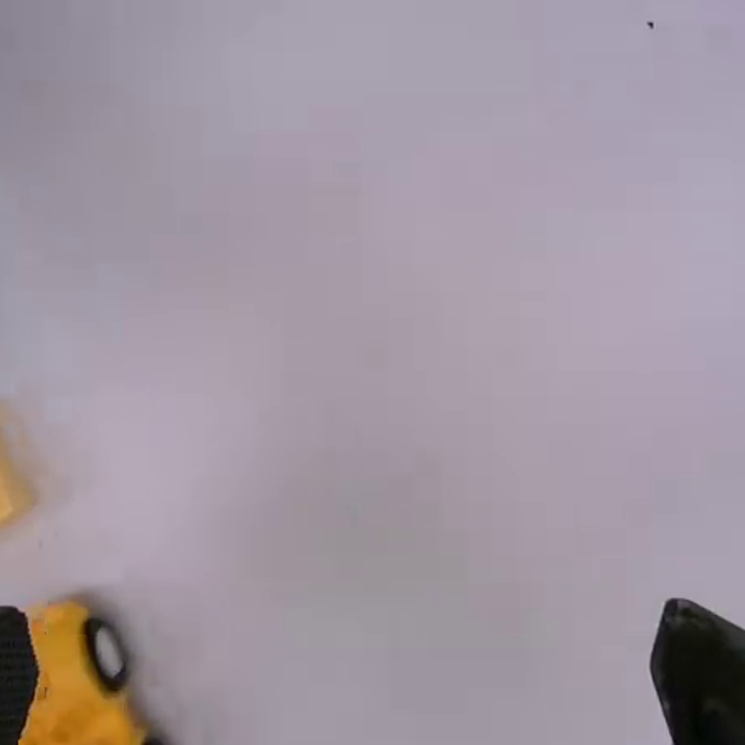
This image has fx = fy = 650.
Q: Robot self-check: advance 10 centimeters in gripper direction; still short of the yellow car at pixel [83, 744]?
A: Nope
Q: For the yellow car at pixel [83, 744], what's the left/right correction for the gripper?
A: Left: 8.3 centimeters
